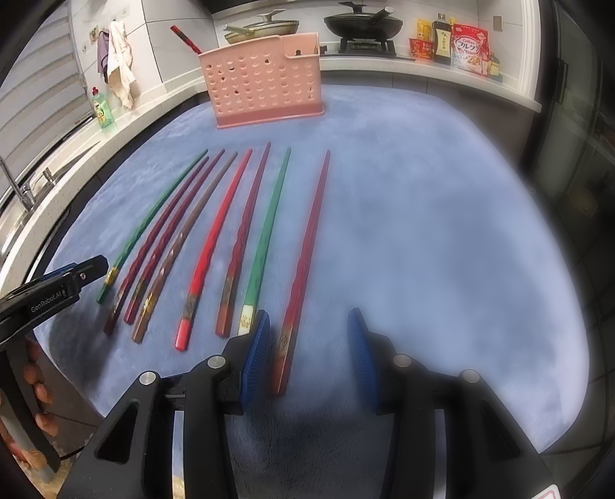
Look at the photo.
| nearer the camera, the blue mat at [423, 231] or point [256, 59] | The blue mat at [423, 231] |
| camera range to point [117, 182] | 30cm |
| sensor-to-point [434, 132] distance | 28cm |
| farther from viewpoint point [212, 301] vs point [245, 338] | Point [212, 301] |
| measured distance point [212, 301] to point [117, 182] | 34cm |
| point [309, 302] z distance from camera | 14cm |
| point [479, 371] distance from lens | 10cm |
